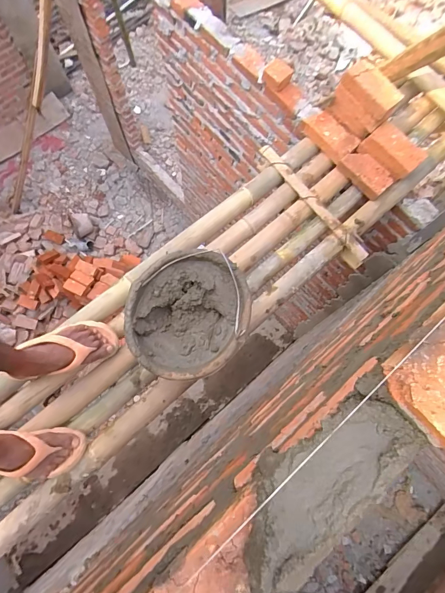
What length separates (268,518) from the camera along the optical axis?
11.46 inches

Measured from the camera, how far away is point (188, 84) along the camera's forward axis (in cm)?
164.6

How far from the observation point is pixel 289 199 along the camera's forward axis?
3.477 feet

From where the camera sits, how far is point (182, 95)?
1.754m

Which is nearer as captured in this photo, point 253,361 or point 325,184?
point 325,184

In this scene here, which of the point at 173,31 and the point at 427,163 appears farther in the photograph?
the point at 173,31

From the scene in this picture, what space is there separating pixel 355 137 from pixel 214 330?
744mm

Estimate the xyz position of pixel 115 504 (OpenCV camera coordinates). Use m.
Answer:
(-0.755, 1.478, 2.479)

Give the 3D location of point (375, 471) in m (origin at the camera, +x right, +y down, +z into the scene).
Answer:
(0.131, 0.151, 0.301)

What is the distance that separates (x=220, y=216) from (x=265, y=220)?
148mm

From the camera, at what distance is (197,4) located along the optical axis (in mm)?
1353

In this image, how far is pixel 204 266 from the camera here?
81.3 cm

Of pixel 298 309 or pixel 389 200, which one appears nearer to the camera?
pixel 389 200

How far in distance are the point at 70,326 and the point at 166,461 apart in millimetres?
2050

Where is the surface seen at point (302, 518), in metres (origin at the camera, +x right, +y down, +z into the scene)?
(0.066, 0.186, 0.293)

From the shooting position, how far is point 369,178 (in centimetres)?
103.0

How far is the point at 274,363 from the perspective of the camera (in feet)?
8.980

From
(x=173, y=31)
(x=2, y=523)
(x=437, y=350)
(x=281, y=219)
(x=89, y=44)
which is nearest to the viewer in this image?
(x=437, y=350)

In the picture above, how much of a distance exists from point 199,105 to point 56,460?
161.0cm

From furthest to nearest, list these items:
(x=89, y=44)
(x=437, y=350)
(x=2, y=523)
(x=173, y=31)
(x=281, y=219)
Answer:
(x=89, y=44), (x=173, y=31), (x=281, y=219), (x=2, y=523), (x=437, y=350)

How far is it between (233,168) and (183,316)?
1278mm

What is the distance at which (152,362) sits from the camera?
0.754 m

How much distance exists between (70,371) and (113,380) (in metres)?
0.108
